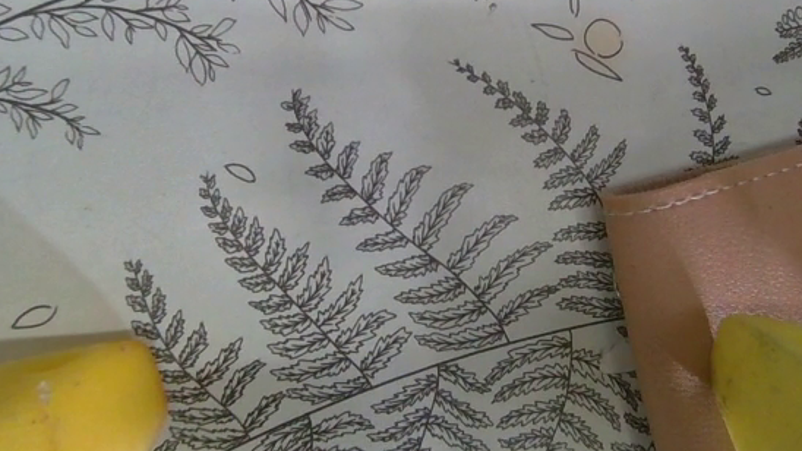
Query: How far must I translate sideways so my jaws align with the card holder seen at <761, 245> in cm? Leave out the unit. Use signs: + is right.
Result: 5.7
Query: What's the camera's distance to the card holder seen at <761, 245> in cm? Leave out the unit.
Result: 9.6
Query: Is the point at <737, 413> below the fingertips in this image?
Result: yes
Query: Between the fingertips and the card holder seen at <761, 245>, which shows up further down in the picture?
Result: the fingertips
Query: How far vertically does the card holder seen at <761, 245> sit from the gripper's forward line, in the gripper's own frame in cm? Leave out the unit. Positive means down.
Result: -1.4
